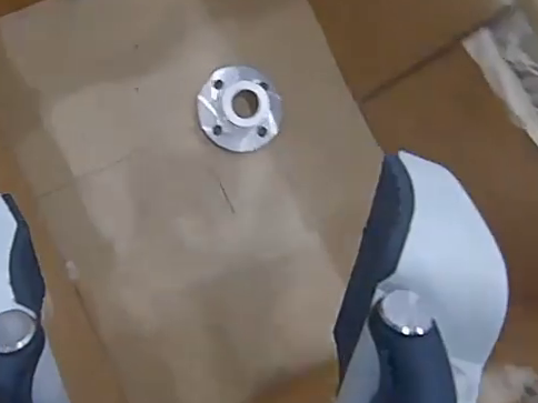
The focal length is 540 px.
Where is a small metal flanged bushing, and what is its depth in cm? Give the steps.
Location: (240, 104)
Endpoints: (239, 66), (239, 151)
Span in the image = 151 - 66 = 85 px
True span ≈ 5.6 cm
Distance from the camera = focal length · true span / span in the image = 540 · 5.6 / 85 = 35.6 cm
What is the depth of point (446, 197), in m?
0.10
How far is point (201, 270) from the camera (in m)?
0.34
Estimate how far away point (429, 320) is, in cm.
8.2
